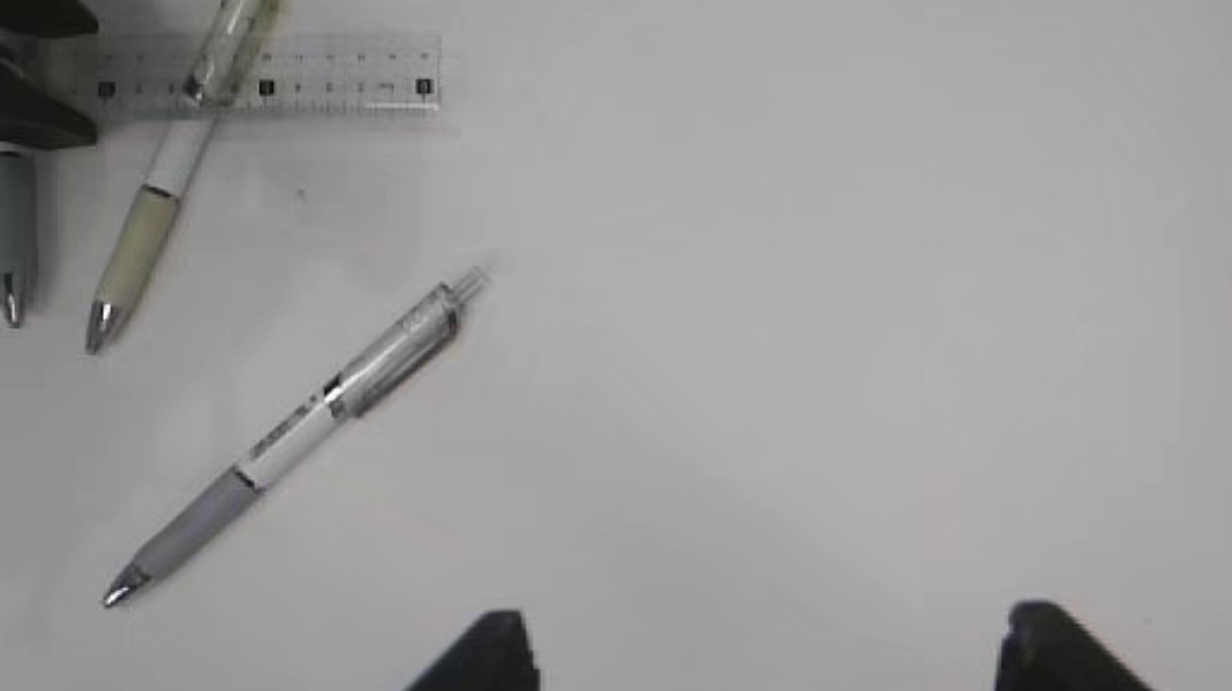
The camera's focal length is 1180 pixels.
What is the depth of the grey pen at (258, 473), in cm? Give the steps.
Physical span ≈ 15.0 cm
Opposite edges: (105, 606), (484, 278)
Apparent span = sqrt((484 - 105)^2 + (606 - 278)^2) = 501 px
Depth = focal length * physical span / apparent span = 1180 * 15.0 / 501 = 35.3 cm
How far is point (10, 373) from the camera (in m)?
0.373
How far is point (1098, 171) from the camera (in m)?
0.407
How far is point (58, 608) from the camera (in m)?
0.363
